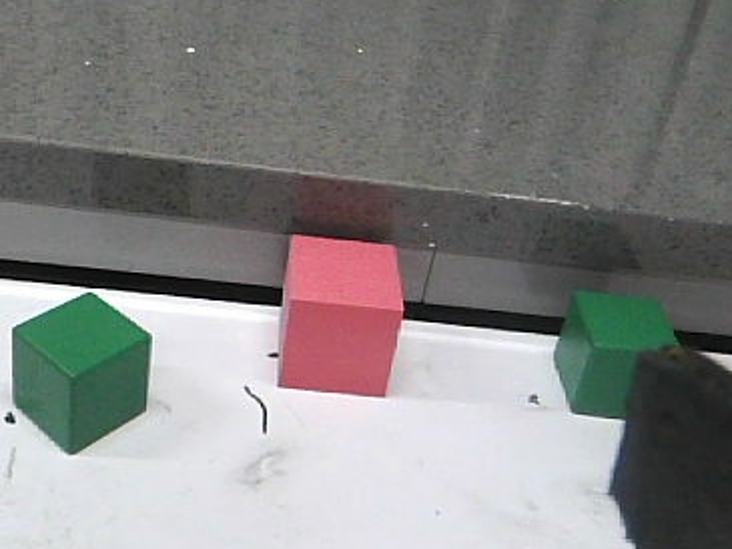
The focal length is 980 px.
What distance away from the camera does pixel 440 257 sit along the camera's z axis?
576 millimetres

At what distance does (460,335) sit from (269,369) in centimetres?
12.2

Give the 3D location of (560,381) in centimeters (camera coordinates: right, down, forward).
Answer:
(10.9, 5.9, 57.7)

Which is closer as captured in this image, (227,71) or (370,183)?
(370,183)

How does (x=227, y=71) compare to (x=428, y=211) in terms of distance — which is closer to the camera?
(x=428, y=211)

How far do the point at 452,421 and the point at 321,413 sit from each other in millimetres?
70

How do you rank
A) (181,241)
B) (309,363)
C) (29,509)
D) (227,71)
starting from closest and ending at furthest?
1. (29,509)
2. (309,363)
3. (181,241)
4. (227,71)

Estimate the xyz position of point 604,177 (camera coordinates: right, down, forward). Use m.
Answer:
(0.141, -0.058, 0.592)

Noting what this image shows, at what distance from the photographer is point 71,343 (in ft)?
1.51

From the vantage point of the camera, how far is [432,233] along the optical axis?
0.57 meters

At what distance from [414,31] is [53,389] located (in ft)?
1.38

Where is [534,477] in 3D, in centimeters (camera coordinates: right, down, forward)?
(8.3, 10.0, 51.4)

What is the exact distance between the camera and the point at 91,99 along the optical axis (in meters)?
0.57

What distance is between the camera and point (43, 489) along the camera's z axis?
0.45m

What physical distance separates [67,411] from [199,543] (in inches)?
3.36

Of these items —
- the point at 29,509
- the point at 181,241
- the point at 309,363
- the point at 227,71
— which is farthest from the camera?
the point at 227,71

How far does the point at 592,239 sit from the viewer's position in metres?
0.57

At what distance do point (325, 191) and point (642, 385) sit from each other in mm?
454

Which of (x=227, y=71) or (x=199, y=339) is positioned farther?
(x=227, y=71)

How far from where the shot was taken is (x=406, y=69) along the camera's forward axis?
684 millimetres

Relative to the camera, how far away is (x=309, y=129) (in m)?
0.58

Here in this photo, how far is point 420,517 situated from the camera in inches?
18.87

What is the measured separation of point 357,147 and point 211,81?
11.5 cm
